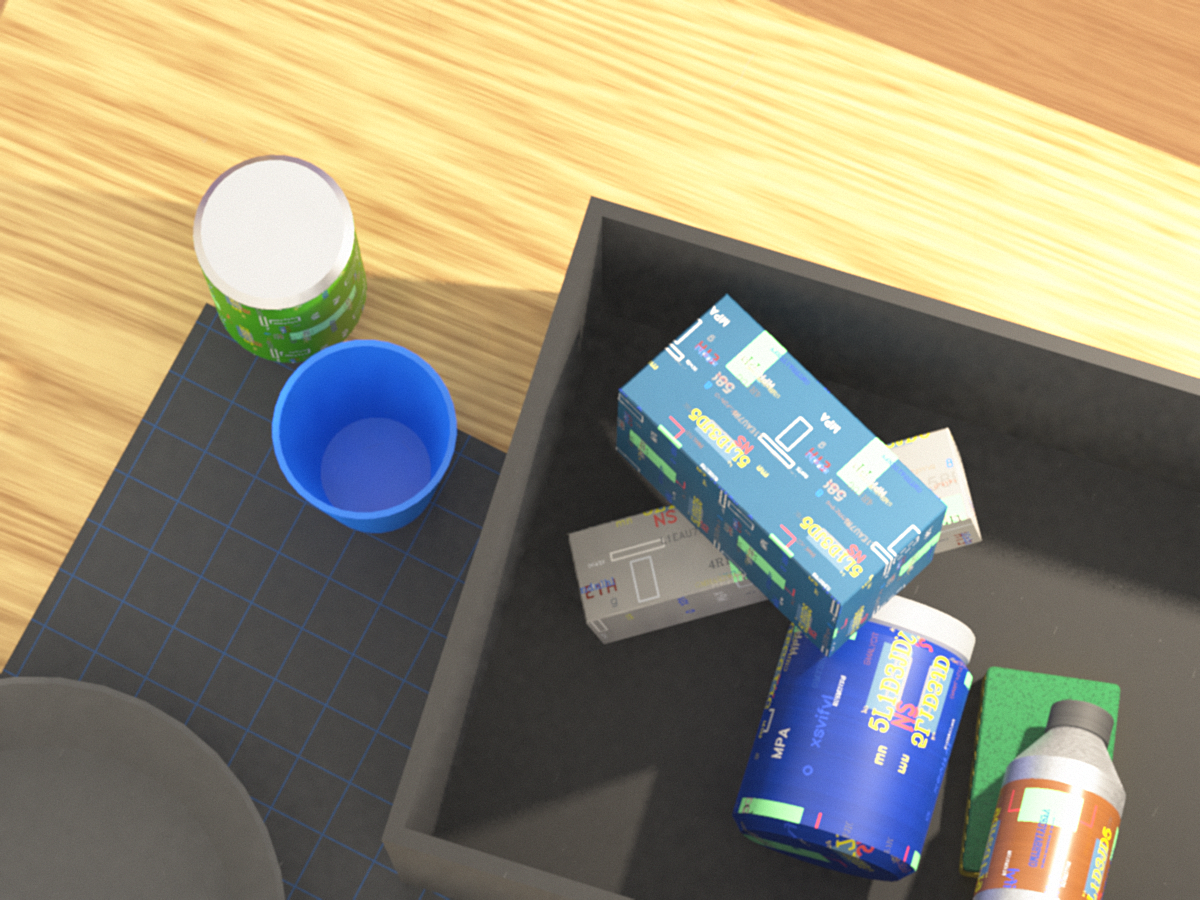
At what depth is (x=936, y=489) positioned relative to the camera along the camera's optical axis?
1708 mm

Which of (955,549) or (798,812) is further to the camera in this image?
(955,549)

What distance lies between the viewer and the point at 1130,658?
1789mm

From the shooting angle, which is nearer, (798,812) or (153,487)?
(798,812)

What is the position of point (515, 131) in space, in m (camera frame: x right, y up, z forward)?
(-0.042, 0.157, 1.850)

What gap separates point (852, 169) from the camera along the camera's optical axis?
6.057 ft

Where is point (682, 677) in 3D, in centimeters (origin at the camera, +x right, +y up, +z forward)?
(3.9, -10.8, 178.7)

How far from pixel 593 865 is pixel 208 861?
0.181 meters

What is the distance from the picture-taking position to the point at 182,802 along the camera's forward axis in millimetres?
1771

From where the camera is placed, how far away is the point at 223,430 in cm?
181.6

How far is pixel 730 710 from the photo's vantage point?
5.851 feet

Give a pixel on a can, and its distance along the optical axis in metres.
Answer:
[281, 257], 1.721 metres

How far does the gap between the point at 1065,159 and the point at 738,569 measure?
291mm

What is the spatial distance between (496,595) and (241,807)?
0.510 feet

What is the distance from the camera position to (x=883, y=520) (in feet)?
5.377

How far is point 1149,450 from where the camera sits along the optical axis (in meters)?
1.760

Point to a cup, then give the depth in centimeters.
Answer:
(365, 433), 181.2 centimeters

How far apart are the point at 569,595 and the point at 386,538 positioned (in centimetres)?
9.3
